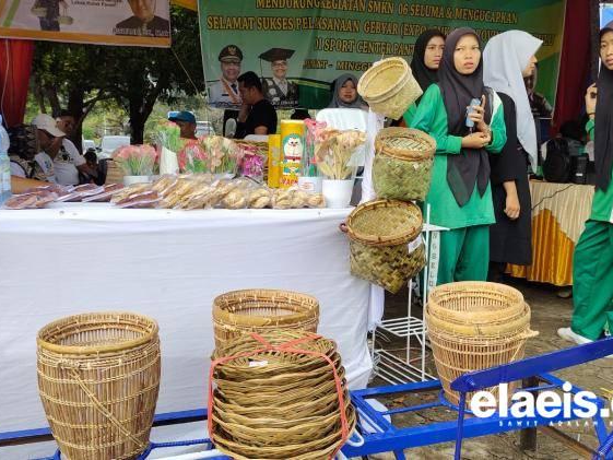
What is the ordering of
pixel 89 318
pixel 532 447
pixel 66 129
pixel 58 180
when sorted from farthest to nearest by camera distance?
1. pixel 66 129
2. pixel 58 180
3. pixel 532 447
4. pixel 89 318

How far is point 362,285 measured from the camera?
8.51ft

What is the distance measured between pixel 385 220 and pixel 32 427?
1.53 metres

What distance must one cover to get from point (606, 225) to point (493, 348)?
6.58 feet

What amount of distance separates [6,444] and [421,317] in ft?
10.5

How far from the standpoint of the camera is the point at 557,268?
4.80 metres

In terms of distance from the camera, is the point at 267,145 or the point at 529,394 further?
the point at 267,145

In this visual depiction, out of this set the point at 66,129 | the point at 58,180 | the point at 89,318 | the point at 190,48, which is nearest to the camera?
the point at 89,318

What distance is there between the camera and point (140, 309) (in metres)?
2.21

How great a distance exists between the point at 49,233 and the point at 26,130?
3.03m

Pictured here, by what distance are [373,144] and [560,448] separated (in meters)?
1.50

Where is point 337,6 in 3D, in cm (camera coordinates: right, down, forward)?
(32, -233, 623)

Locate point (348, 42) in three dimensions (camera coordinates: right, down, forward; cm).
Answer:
(44, -199, 634)

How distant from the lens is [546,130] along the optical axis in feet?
20.9

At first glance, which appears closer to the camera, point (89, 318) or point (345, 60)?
point (89, 318)

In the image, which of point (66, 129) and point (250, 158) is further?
point (66, 129)

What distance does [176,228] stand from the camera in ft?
7.24

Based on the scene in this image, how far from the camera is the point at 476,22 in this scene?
671cm

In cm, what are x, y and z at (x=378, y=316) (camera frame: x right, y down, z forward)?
(34, 41, 283)

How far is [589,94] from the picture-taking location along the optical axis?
13.5 feet

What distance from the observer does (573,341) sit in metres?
3.81

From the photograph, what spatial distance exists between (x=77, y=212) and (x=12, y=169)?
213 cm

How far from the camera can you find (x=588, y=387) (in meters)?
3.14
